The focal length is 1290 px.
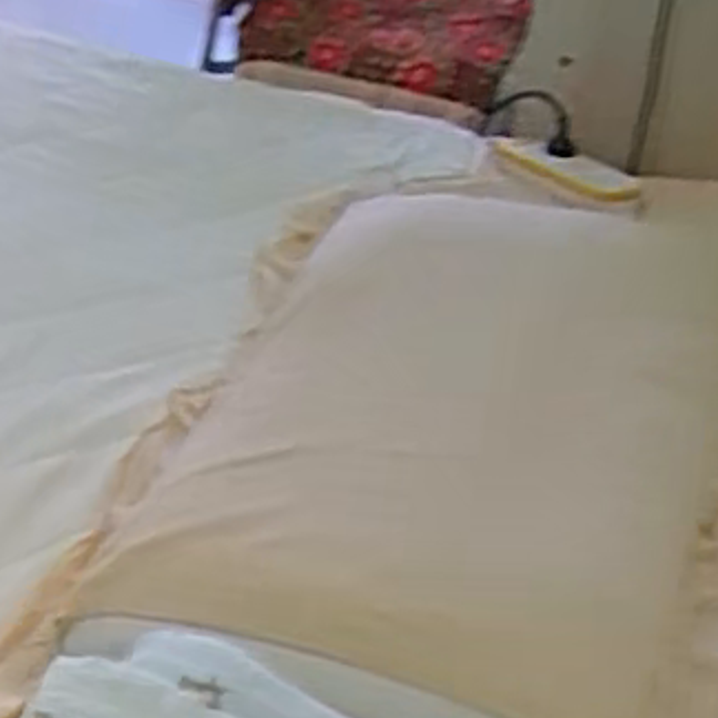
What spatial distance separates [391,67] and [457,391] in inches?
33.74

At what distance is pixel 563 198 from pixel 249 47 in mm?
619

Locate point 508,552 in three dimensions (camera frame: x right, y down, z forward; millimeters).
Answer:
(112, 145, 966)

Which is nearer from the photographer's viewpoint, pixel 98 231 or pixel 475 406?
pixel 475 406

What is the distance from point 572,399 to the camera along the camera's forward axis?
42.95 inches

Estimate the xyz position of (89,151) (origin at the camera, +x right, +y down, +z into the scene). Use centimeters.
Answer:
(-30.9, -23.8, 147.7)

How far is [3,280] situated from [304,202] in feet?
1.09

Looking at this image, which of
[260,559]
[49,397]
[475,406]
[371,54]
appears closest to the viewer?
[260,559]

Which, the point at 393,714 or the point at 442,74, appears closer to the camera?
the point at 393,714

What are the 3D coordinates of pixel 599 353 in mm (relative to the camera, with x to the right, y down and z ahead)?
(211, -5, 1146)

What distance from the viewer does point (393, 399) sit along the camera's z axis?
1.06 metres

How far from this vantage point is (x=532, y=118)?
1573mm

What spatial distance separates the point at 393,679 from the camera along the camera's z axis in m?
0.86

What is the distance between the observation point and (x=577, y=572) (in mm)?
961

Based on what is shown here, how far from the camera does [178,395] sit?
1144 mm

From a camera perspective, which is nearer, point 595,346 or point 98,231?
point 595,346

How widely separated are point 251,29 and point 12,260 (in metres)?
0.61

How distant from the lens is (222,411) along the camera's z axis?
110.7 centimetres

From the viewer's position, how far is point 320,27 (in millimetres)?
1734

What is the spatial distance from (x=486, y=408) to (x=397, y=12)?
1.06 m

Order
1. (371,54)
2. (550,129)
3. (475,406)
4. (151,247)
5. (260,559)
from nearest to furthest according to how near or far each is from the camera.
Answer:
(260,559) → (475,406) → (151,247) → (550,129) → (371,54)

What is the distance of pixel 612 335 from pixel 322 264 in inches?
12.20

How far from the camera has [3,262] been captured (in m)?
1.35
